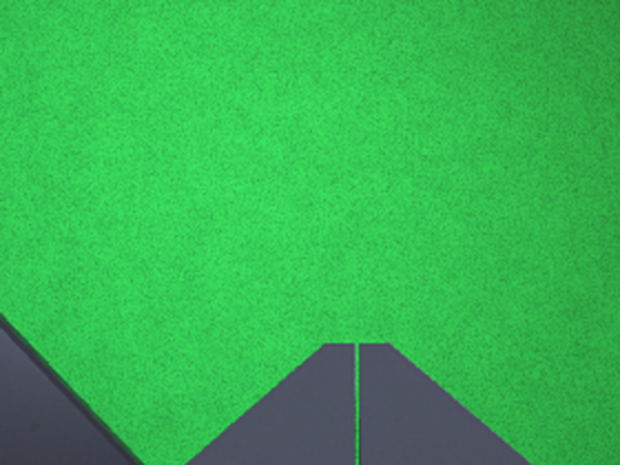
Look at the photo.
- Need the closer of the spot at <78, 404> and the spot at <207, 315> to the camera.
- The spot at <78, 404>
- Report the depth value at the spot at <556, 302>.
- 122.1 centimetres
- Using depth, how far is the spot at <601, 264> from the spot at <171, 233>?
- 93.8 centimetres
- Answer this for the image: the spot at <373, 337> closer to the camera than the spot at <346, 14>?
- Yep
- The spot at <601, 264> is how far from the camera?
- 127.2 centimetres
